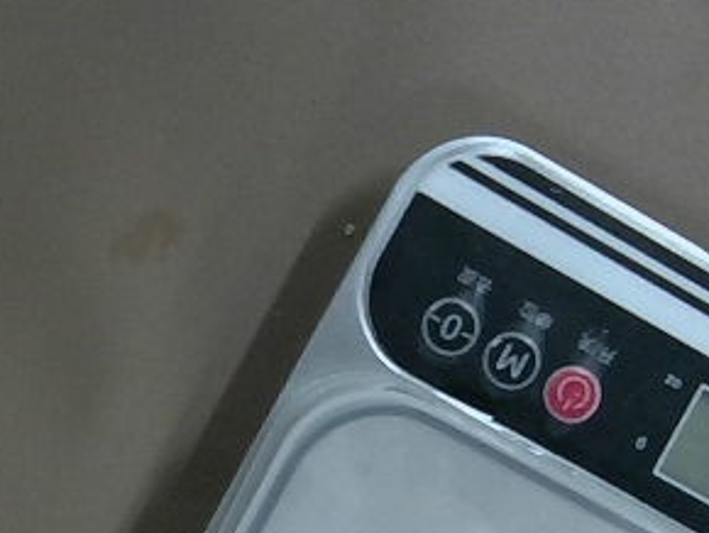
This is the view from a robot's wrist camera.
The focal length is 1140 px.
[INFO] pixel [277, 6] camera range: 24.5 centimetres.
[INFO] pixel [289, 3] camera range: 24.5 centimetres.
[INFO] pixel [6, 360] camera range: 23.7 centimetres.
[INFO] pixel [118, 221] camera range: 24.0 centimetres.
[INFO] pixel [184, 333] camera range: 24.3 centimetres.
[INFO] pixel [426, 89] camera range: 25.0 centimetres.
